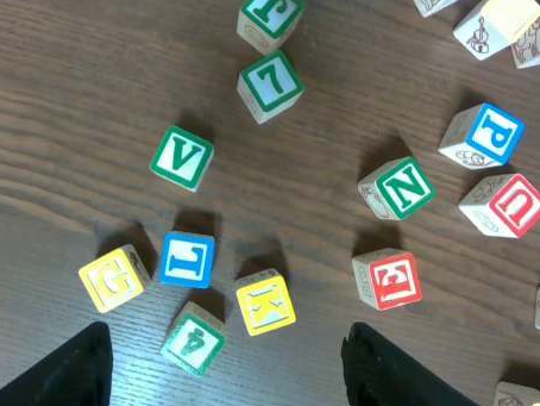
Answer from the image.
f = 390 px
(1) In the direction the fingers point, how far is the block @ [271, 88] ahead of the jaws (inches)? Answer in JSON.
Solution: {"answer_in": 6.8}
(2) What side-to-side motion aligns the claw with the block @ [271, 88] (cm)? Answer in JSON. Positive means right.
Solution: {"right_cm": 2.9}
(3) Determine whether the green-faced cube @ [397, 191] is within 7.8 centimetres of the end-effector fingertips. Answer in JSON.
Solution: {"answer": false}
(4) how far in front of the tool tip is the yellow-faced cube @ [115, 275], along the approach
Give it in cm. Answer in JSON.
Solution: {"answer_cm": 11.9}
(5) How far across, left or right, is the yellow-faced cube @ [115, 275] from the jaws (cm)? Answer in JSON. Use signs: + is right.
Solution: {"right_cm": -6.5}
